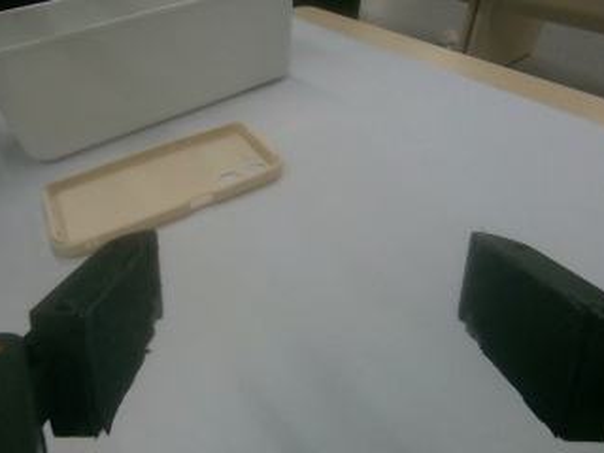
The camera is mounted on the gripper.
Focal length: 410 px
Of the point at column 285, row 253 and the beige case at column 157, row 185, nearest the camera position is the point at column 285, row 253.
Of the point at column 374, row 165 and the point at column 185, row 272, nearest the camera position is the point at column 185, row 272.
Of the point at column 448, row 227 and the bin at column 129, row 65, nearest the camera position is the point at column 448, row 227.
